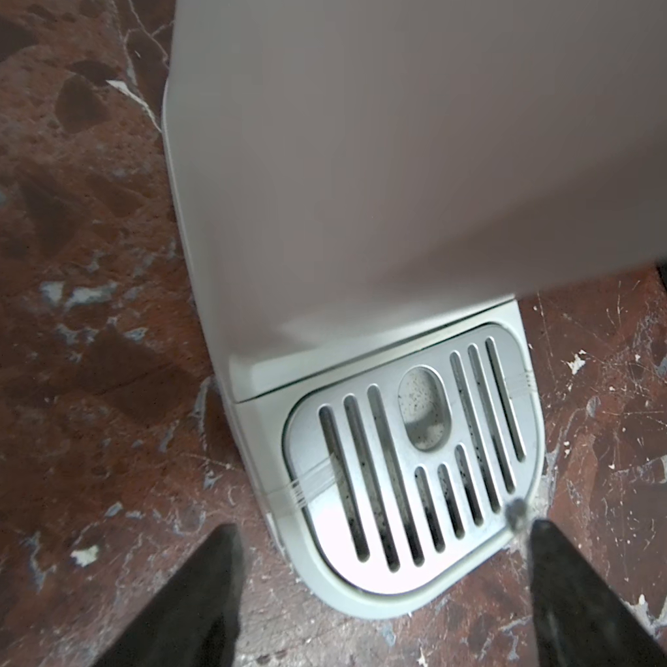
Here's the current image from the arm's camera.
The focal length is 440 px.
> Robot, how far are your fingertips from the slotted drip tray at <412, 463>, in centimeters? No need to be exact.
Roughly 6 cm
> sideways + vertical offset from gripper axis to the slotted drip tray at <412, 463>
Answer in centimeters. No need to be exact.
Right: 1 cm, down: 3 cm
